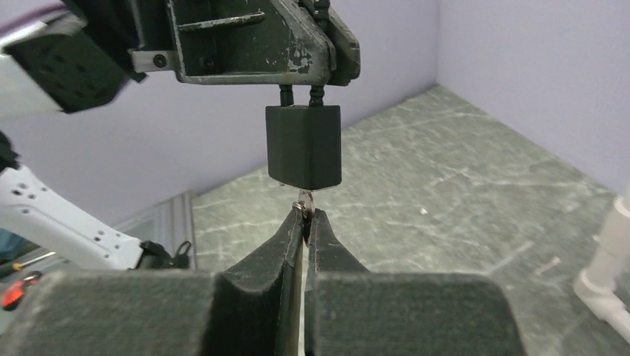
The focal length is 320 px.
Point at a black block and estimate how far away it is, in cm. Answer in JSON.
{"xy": [302, 126], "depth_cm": 11.7}
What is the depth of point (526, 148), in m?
0.629
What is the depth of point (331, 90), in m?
0.775
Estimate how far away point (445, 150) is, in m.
0.681
